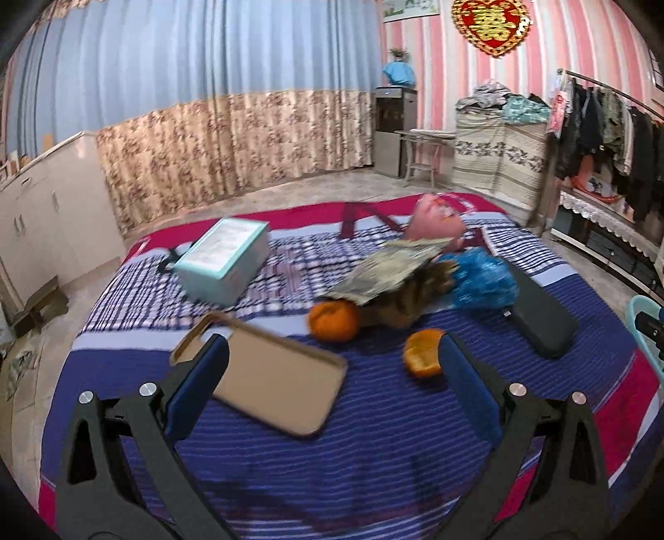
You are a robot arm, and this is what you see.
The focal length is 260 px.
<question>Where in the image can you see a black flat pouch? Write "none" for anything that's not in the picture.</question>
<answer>(539, 315)</answer>
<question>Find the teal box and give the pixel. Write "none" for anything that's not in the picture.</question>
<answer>(224, 259)</answer>
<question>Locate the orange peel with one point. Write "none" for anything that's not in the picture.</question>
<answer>(423, 353)</answer>
